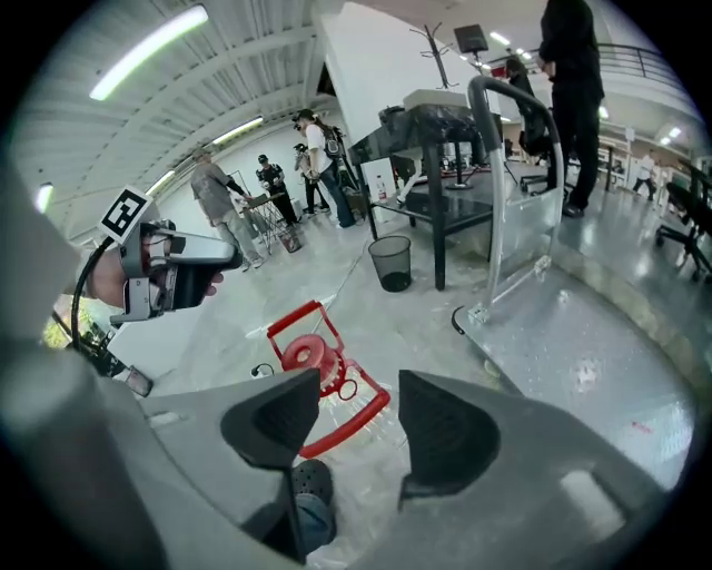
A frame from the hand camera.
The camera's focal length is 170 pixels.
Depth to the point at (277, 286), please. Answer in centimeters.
Approximately 142.9 centimeters
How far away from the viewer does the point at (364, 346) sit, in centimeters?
Approximately 74.7 centimeters
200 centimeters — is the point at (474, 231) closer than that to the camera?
Yes
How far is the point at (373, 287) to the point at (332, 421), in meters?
Approximately 0.748 meters
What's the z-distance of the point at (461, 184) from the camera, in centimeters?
Approximately 136.3 centimeters
